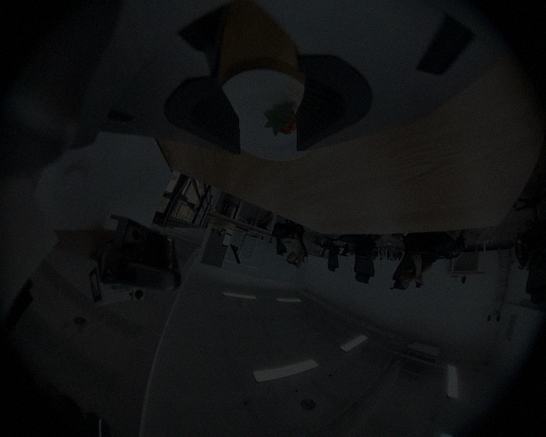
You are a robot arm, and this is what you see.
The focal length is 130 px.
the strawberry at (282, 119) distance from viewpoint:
0.16m
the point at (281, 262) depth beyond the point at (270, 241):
1.02m
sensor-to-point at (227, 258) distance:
5.13m
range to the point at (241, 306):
4.55m
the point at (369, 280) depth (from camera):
3.81m
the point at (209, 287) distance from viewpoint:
4.72m
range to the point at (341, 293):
4.55m
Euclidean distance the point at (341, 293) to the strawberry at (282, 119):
6.28m
